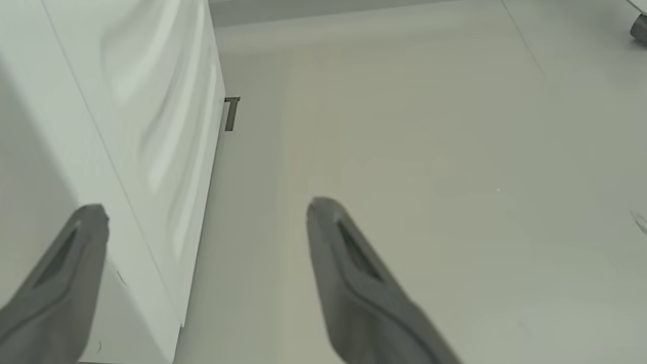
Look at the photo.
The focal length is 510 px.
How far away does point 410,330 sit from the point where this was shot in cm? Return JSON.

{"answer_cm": 7.9}

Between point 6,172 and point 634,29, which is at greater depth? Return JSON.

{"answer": "point 634,29"}

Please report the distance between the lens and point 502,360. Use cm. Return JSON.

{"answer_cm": 46.7}

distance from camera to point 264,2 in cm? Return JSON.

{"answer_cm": 84.0}

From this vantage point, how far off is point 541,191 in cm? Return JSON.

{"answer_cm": 58.7}

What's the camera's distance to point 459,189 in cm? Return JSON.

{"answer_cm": 58.7}

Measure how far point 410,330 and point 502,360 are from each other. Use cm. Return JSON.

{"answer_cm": 42.9}

